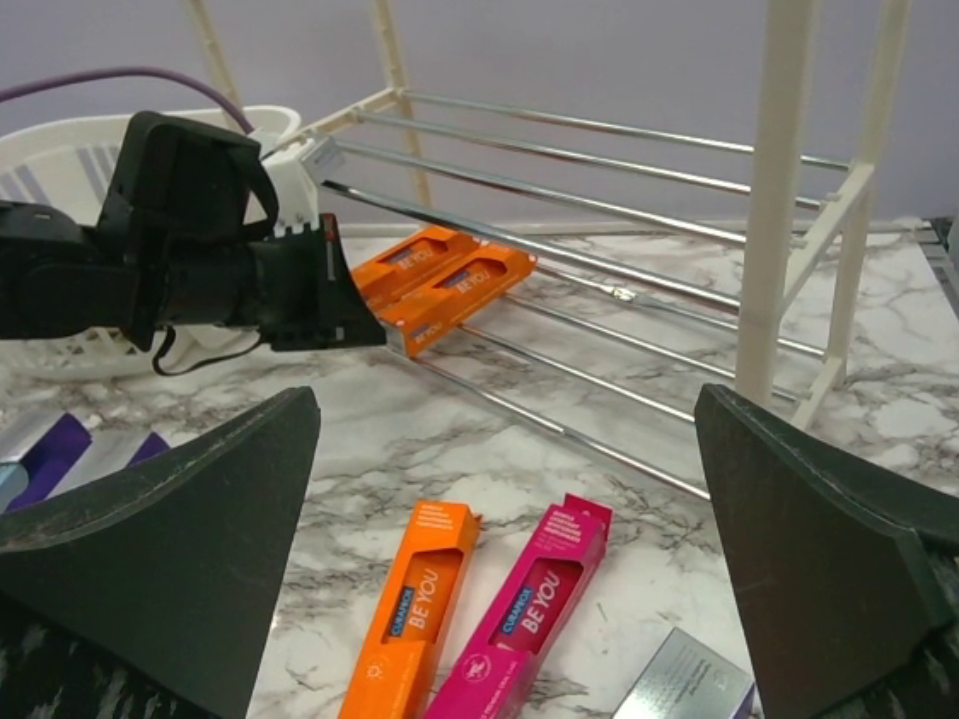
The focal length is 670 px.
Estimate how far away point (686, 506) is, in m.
0.471
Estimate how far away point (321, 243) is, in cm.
48.1
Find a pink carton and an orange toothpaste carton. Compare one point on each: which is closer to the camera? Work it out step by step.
Pink carton: at (488, 683), depth ≈ 35.5 cm
Orange toothpaste carton: at (425, 253), depth ≈ 67.7 cm
Comparison: 35.5 < 67.7
Closer to the camera: pink carton
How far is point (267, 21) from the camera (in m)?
0.733
